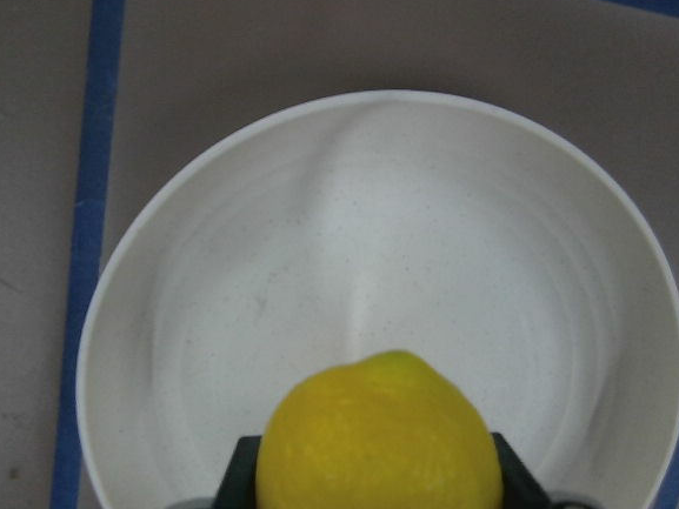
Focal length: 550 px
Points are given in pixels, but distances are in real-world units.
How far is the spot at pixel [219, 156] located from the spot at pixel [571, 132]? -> 12.1 centimeters
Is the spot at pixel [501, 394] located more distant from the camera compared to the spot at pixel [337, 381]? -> Yes
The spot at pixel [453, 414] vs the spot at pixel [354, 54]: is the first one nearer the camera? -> Yes
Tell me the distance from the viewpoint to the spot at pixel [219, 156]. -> 15.8 centimeters
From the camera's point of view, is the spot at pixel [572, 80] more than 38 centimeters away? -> No
